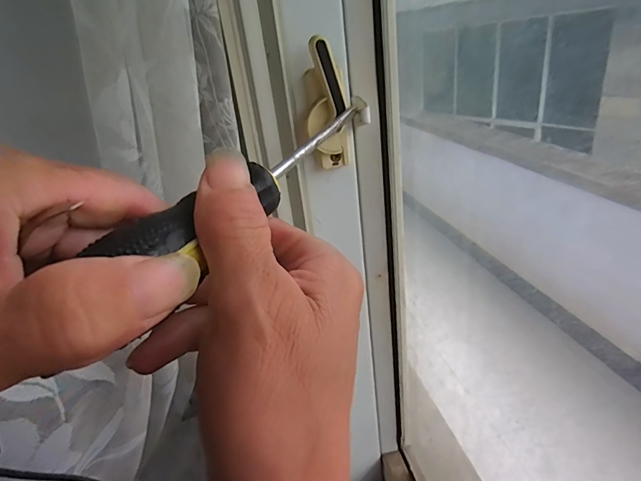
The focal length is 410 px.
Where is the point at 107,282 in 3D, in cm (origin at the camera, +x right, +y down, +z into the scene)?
(-5.8, 1.1, 11.0)

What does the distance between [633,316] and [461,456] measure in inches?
68.17

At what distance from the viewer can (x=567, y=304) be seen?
2.12 m

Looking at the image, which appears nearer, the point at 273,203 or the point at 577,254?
the point at 273,203

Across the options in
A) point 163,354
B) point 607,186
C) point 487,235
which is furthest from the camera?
point 487,235

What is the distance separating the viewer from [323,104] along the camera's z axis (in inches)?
9.66

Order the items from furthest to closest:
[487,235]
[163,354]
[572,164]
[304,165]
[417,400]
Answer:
[487,235] → [572,164] → [417,400] → [304,165] → [163,354]

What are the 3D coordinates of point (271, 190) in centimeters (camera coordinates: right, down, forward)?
(-2.2, -2.2, 17.9)

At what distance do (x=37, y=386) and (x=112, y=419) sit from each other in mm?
110

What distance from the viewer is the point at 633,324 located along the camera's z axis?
176.5 centimetres

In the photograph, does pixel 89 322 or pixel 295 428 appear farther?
pixel 295 428

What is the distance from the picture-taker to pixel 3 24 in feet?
1.10

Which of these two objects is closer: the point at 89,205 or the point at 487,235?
the point at 89,205

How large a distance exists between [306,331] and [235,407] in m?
0.03

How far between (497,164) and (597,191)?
2.467 feet

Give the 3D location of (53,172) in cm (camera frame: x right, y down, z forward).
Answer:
(-8.6, -2.2, 13.1)

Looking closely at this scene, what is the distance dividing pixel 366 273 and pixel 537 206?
7.222 ft

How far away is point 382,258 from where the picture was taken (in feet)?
1.04

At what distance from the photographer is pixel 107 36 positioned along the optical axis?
1.387ft

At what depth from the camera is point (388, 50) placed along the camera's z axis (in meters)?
0.25

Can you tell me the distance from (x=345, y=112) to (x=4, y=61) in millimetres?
324

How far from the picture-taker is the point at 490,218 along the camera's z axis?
256.8 centimetres

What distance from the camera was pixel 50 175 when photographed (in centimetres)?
12.9
